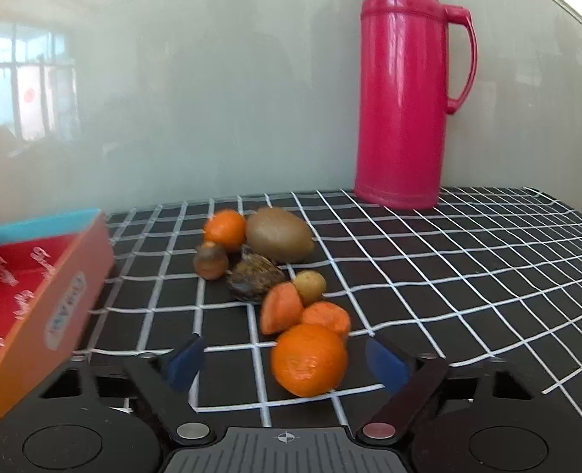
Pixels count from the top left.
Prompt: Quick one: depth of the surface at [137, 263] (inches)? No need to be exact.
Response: Maybe 11 in.

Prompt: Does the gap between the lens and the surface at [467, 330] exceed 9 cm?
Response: Yes

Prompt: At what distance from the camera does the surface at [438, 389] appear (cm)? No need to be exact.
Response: 7 cm or so.

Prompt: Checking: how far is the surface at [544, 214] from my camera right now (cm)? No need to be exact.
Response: Roughly 44 cm.

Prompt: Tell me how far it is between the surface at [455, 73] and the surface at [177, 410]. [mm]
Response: 624 mm

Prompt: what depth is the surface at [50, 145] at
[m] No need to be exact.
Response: I'd say 0.39 m.

